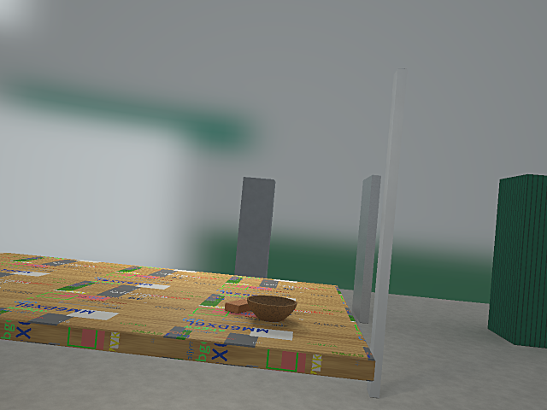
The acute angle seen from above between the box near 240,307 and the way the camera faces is 31 deg.
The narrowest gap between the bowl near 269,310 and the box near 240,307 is 20 mm.
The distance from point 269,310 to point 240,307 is 83 mm.
